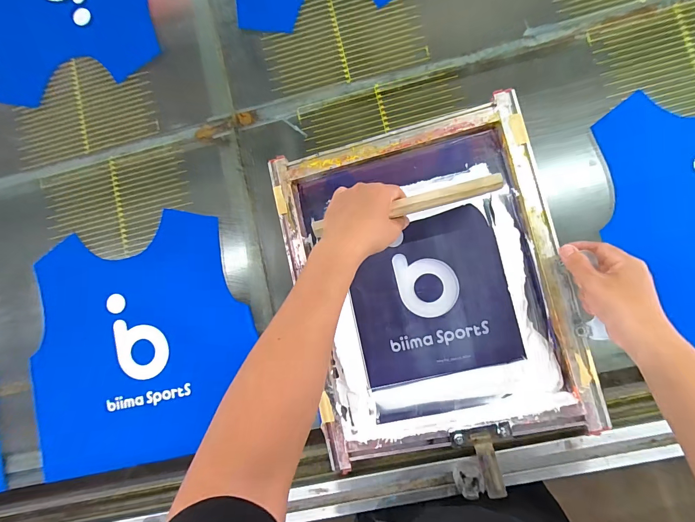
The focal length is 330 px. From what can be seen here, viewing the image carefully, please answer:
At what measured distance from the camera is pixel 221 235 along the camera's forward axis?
22.96 inches

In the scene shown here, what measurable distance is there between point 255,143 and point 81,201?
0.349 metres

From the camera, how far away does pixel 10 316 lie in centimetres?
66.8

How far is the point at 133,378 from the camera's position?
567 mm

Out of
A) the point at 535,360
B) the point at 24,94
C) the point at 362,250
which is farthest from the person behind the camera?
the point at 24,94

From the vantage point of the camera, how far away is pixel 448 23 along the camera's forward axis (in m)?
0.656

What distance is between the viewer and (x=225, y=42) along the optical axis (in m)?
0.615

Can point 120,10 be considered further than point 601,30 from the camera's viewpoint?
Yes

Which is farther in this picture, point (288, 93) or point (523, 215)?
point (288, 93)

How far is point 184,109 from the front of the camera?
2.030 feet

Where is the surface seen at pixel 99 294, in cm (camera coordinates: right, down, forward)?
(-44.0, 5.9, 58.8)

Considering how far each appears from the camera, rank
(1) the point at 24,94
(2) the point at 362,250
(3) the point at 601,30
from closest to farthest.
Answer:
(2) the point at 362,250 → (3) the point at 601,30 → (1) the point at 24,94

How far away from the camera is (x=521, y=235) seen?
0.501 meters

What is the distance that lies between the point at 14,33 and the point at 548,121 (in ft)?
3.367

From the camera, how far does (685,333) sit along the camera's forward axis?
1.649 ft

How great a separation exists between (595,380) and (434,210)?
324 mm

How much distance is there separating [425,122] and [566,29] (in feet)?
0.975

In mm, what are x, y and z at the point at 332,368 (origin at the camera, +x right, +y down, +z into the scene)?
(-24, 172, 532)

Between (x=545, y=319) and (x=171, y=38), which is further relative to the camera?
(x=171, y=38)

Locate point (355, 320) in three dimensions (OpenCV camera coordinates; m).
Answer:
(0.013, 0.095, 0.534)

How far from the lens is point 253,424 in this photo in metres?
0.259

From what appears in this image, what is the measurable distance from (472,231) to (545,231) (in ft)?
0.323

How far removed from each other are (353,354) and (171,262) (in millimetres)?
360
